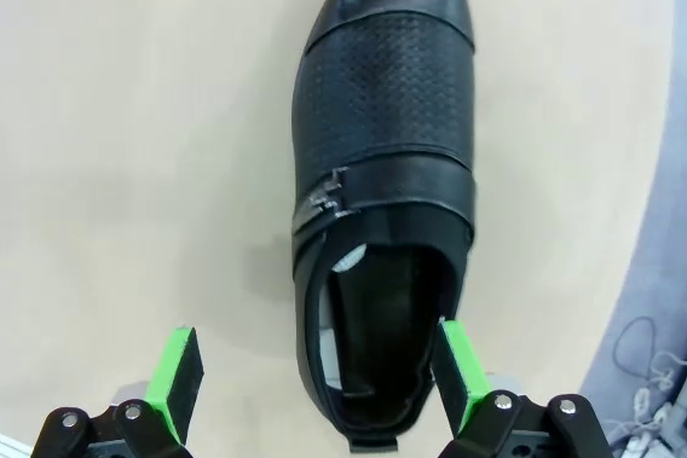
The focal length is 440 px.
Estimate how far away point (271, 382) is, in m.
0.280
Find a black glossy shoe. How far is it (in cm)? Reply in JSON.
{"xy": [385, 86], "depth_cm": 18.4}
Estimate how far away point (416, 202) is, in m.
0.160
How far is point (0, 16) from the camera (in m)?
0.223
